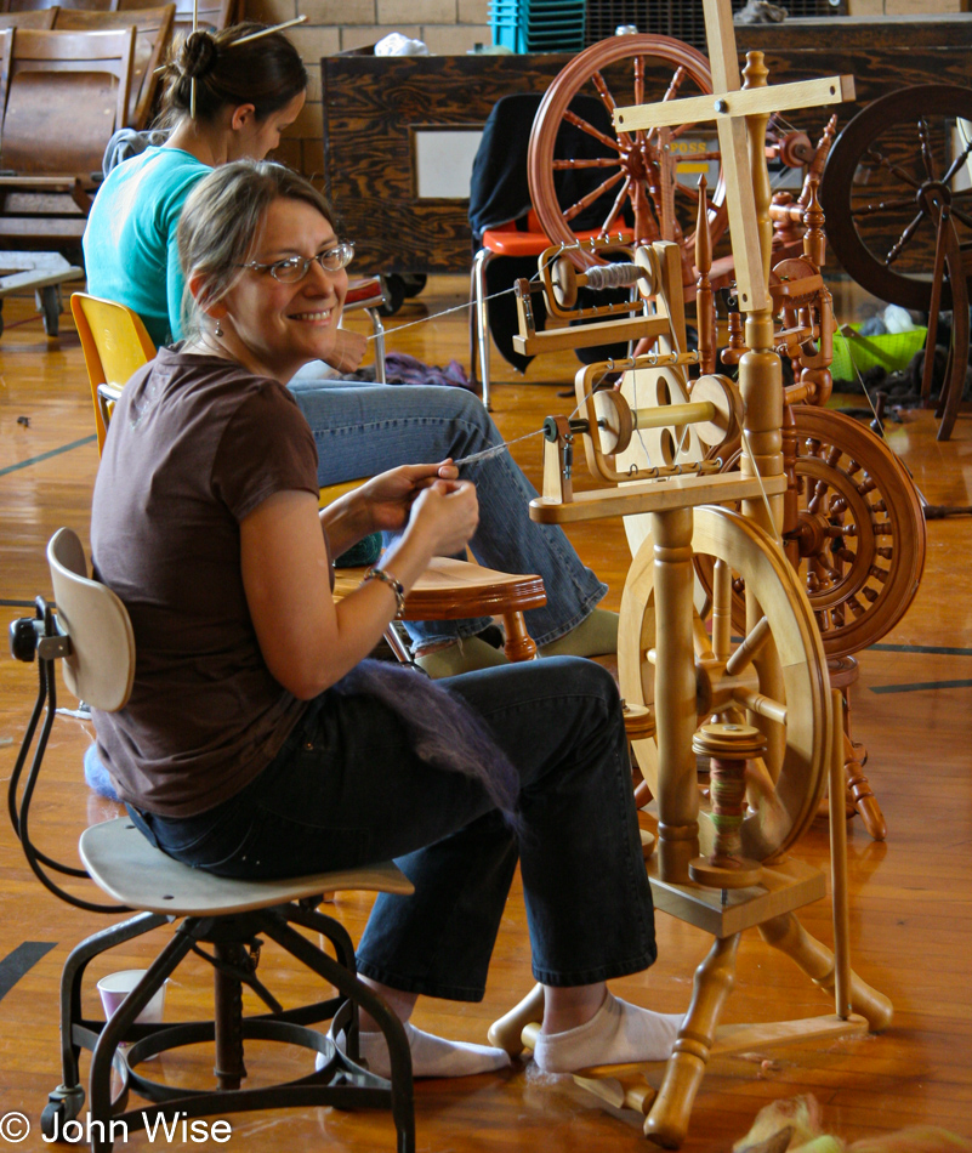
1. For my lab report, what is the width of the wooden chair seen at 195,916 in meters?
0.42 m.
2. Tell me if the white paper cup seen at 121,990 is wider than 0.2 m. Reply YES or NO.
NO.
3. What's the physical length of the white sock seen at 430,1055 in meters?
0.26 m.
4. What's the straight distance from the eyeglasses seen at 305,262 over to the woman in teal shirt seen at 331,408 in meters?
1.05 m.
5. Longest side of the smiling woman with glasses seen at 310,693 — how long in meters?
1.12 m.
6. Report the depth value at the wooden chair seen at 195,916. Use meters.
2.50 m.
